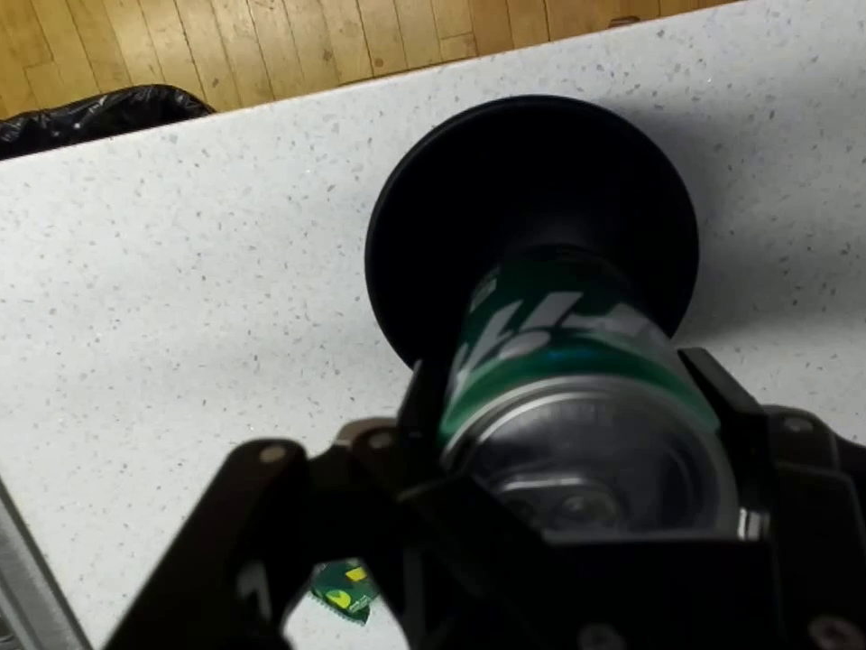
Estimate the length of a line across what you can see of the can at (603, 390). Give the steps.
True size ≈ 5.1 cm
Edge pixels: (447, 393), (696, 389)
Size in the image = sqrt((696 - 447)^2 + (393 - 389)^2) = 249 px
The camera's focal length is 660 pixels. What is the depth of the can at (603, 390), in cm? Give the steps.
Depth = focal length * true size / size in the image = 660 * 5.1 / 249 = 13.5 cm
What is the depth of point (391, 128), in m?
0.29
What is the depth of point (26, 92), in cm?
115.9
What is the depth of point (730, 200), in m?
0.29
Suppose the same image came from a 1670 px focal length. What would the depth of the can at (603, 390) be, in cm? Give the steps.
Depth = focal length * true size / size in the image = 1670 * 5.1 / 249 = 34.2 cm
